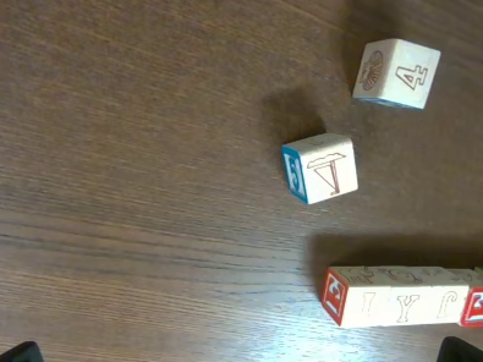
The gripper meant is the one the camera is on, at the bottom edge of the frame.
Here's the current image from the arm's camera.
end effector lateral offset to the line drawing at x=324, y=163	44 millimetres right
end effector lateral offset to the pale block at x=398, y=67	81 millimetres right
Up/down (gripper camera) from the tool axis to the pale block at x=398, y=67	up
the line drawing at x=324, y=163 vertical displacement from end effector boresight, wrist camera	6 millimetres up
